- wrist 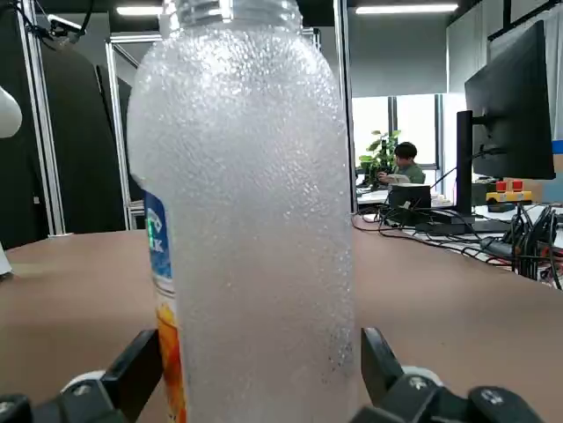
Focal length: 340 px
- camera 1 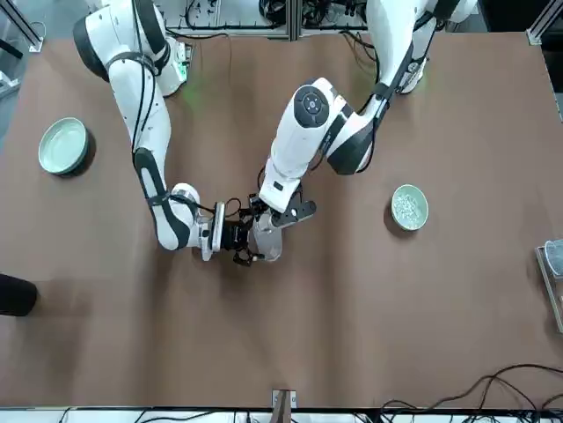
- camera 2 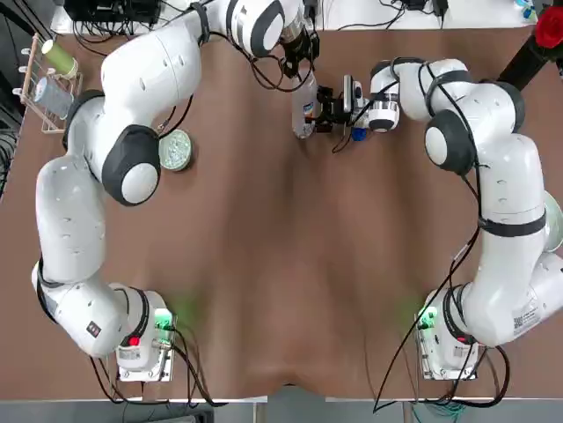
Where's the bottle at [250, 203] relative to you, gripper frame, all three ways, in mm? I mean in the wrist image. Left: 2 mm, up: 62 mm, back: 40 mm.
